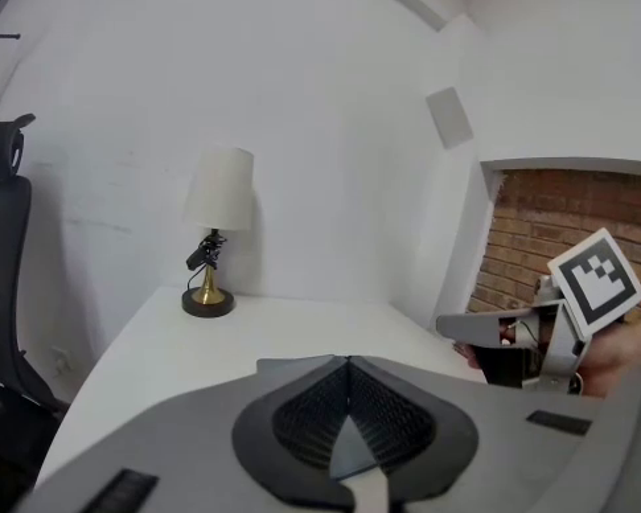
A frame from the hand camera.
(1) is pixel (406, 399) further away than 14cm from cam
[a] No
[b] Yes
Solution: a
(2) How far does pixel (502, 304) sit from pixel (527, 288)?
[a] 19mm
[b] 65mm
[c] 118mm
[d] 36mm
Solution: c
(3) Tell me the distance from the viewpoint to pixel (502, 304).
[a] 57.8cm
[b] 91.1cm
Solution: a
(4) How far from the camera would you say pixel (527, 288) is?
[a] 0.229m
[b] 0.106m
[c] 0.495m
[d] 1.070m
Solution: c
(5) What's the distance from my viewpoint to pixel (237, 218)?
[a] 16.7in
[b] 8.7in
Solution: a
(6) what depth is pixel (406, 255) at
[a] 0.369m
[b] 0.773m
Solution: b
